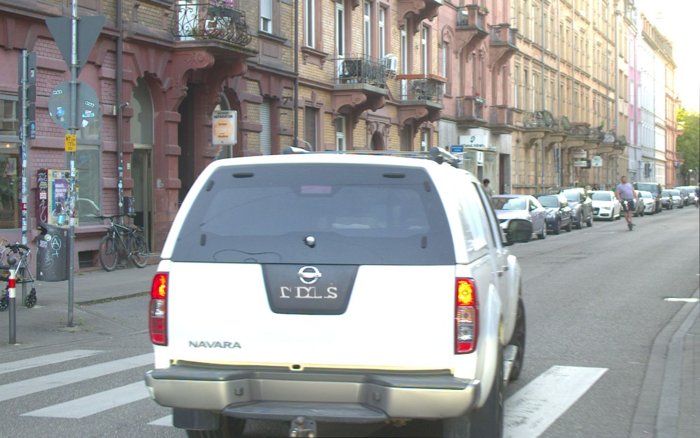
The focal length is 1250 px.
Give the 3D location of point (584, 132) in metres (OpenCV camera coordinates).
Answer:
(14.59, -5.01, 76.77)

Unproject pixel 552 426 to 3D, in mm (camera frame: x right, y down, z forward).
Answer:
(1369, 1408, 8349)

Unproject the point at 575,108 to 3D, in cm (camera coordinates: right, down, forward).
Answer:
(1356, -625, 7433)

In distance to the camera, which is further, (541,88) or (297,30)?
(541,88)

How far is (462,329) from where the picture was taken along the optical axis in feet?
19.9

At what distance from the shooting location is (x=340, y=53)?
35405 mm

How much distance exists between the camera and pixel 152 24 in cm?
2475

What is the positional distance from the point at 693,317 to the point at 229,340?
421 inches

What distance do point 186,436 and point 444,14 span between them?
1475 inches

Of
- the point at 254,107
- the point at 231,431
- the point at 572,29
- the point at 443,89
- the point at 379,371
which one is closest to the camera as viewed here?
the point at 379,371

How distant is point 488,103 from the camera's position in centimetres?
5013

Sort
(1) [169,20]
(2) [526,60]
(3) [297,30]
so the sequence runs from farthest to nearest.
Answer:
(2) [526,60]
(3) [297,30]
(1) [169,20]

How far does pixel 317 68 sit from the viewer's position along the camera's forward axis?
33756 mm

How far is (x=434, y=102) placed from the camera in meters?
41.5

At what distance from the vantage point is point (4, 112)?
849 inches

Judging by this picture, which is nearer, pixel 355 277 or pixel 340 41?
pixel 355 277

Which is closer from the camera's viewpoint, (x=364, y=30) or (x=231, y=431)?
(x=231, y=431)

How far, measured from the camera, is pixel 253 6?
29.6 metres

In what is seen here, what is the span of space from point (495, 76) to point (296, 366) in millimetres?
48775

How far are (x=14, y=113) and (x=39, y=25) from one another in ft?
5.10

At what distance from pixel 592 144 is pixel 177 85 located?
177ft

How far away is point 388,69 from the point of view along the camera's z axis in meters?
36.5

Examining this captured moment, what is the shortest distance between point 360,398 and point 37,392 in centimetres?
430
